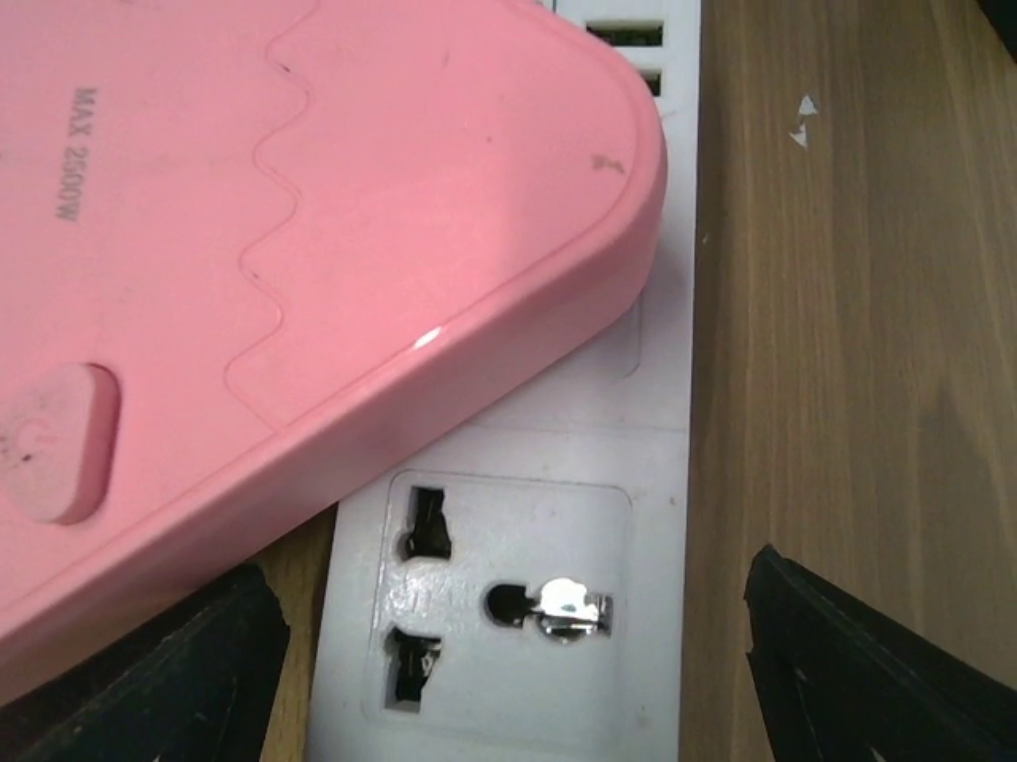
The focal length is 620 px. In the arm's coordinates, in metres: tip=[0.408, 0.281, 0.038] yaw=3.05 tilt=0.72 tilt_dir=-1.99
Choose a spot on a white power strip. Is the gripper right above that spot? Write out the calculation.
White power strip: at (447, 659)
Going straight down, the gripper lands at: (514, 596)
Offset right in the picture ≈ -0.010 m
Offset up in the picture ≈ -0.008 m
Picture right, in the arm's axes = (cos(yaw), sin(yaw)) = (cos(3.05), sin(3.05)) = (-0.996, 0.091)
Picture up, in the arm's axes = (-sin(yaw), cos(yaw)) = (-0.091, -0.996)
Move = offset right * picture right + offset up * picture up = -0.010 * (-0.996, 0.091) + (-0.008) * (-0.091, -0.996) = (0.011, 0.007) m
Target = tip + move = (0.408, 0.281) + (0.011, 0.007) = (0.419, 0.288) m
Distance to move = sqrt(0.011^2 + 0.007^2) = 0.013 m
Lined up (within 0.02 m)? 0.013 < 0.02, so yes
